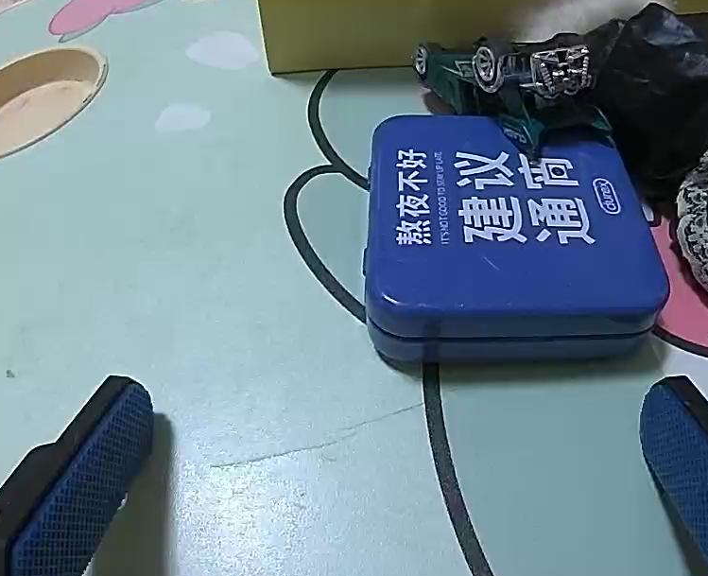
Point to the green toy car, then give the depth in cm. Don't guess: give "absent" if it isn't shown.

<492, 70>, 14.4 cm

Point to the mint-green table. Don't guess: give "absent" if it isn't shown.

<21, 264>

